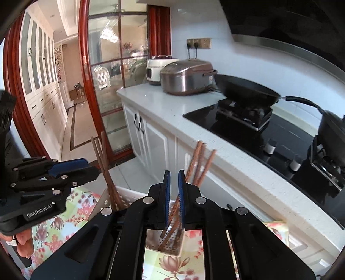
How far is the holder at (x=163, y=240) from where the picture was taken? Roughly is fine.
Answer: 9 in
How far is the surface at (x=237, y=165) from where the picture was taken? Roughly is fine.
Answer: 12 in
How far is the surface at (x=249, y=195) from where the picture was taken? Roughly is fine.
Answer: 13 in
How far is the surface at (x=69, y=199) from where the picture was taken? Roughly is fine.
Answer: 12 in
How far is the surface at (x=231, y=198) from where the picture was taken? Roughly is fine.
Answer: 16 in
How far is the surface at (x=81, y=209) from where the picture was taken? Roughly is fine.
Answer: 11 in
